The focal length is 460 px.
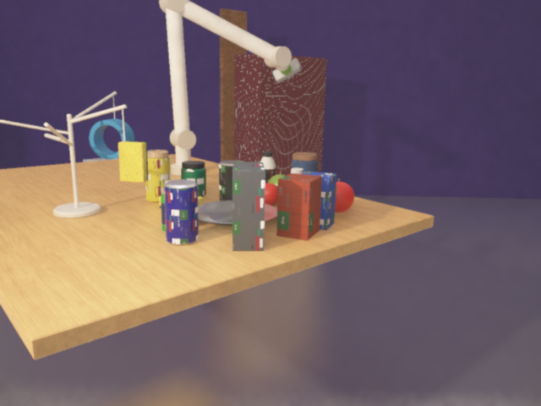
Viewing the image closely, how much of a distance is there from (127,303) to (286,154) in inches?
89.79

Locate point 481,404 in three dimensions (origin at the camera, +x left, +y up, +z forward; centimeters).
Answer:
(-64.0, -61.2, 139.3)

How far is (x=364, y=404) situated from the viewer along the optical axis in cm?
138.2

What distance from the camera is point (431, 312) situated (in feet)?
6.435

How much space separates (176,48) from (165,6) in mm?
131

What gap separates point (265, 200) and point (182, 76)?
0.596 m

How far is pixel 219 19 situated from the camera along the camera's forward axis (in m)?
1.501

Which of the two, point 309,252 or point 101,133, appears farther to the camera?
point 101,133

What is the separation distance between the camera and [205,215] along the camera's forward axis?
110.0 cm

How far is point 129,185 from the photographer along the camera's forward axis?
1.431 meters

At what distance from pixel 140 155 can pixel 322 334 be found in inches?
42.42

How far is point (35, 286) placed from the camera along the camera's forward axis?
0.717 metres

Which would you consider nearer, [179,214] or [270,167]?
[179,214]

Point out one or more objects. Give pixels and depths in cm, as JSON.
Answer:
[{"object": "can", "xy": [181, 211], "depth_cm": 88.9}, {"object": "box", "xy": [248, 206], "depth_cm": 86.7}, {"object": "sponge", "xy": [133, 161], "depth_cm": 104.0}]

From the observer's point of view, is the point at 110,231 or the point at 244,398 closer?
the point at 110,231

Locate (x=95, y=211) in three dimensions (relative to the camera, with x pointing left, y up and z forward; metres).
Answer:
(0.421, -0.019, 1.107)

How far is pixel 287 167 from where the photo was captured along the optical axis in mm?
2909

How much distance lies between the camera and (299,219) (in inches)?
37.42
